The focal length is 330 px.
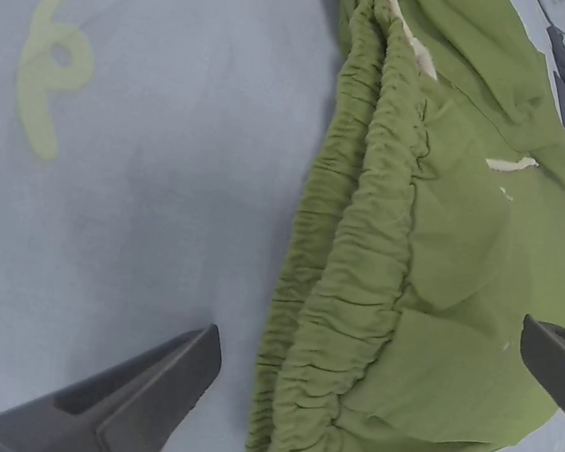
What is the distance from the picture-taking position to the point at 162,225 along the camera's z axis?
99mm

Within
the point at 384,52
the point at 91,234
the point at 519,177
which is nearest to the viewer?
the point at 91,234

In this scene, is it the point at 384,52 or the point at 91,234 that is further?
the point at 384,52

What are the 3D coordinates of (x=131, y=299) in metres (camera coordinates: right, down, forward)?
(-0.043, 0.021, 0.093)

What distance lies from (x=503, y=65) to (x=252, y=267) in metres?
0.216

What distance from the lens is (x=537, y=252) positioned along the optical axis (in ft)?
0.776

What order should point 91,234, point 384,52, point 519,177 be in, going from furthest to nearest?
point 519,177 > point 384,52 > point 91,234

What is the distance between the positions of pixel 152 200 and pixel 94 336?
4.1cm

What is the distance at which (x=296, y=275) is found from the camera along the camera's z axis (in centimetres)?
10.9

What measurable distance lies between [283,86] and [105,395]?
4.50 inches

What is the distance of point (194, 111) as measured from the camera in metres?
0.106

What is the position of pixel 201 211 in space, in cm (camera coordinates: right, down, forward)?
(-2.6, -0.4, 10.6)

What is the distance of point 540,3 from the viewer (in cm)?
54.2

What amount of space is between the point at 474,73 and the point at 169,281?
211mm

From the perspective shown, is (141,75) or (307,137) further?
(307,137)

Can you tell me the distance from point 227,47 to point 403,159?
7.7 centimetres

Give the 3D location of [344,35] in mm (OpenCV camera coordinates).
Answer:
(26, -90, 137)

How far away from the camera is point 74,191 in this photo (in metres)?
0.087

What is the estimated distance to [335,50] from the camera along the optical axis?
0.141 metres

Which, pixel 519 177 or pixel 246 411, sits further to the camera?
pixel 519 177

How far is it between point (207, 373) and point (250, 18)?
0.416ft

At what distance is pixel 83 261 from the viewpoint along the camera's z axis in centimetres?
8.7

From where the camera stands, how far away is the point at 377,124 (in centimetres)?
10.3
